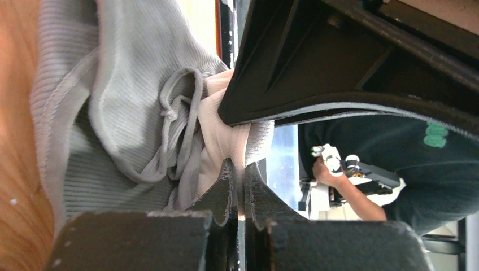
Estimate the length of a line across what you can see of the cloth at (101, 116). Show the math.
True size ~ 7.5 cm
Opposite edges: (33, 116), (196, 116)
Size in the image = 196 - 33 = 163 px
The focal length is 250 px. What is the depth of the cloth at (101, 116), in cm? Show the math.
Depth = focal length * true size / size in the image = 250 * 7.5 / 163 = 11.5 cm
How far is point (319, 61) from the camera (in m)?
0.10
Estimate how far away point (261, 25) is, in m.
0.12
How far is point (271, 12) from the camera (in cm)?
11.2
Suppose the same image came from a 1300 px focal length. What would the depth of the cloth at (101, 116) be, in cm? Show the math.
Depth = focal length * true size / size in the image = 1300 * 7.5 / 163 = 59.8 cm
